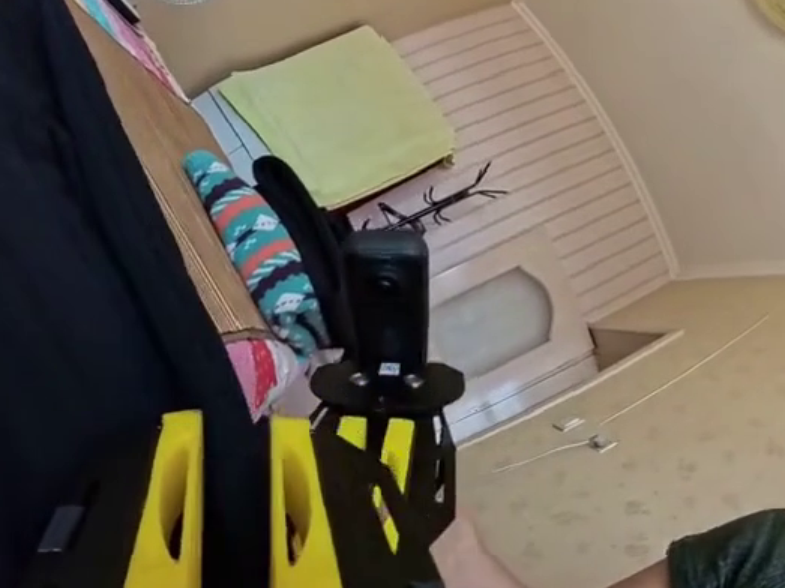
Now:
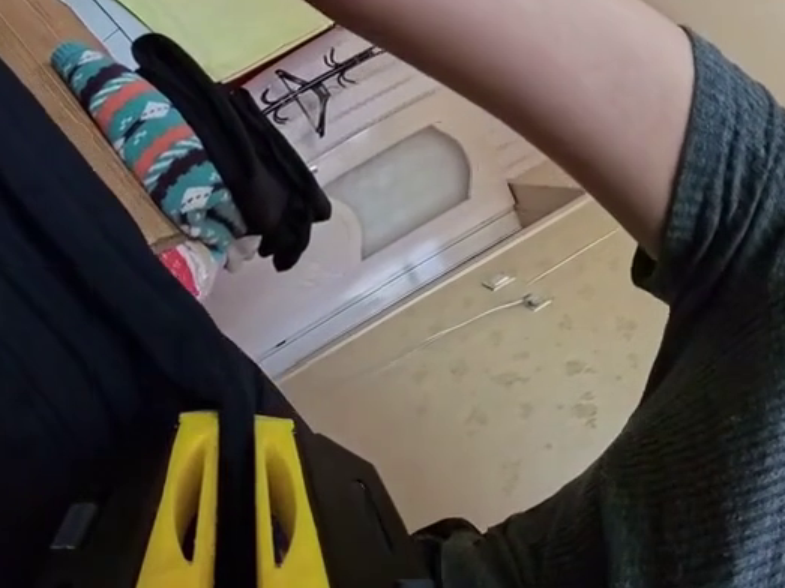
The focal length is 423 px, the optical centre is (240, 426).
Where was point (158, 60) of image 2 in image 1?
[272, 179]
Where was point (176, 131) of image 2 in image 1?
[280, 243]
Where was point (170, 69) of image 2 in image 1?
[281, 188]
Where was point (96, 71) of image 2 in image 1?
[220, 181]
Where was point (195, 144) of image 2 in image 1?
[295, 256]
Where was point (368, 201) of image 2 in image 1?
[451, 336]
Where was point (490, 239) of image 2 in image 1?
[567, 382]
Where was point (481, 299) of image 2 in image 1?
[550, 438]
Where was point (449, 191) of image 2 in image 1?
[531, 332]
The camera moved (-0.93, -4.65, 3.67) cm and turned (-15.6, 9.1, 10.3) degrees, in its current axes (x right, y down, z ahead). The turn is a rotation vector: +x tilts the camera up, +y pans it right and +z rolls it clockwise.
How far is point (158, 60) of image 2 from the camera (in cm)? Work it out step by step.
Same point in image 1: (272, 179)
Lens distortion: too large to triangulate
Depth ≈ 54.7 cm
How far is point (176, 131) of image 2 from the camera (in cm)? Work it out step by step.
Same point in image 1: (280, 243)
Lens distortion: too large to triangulate
Depth ≈ 52.6 cm
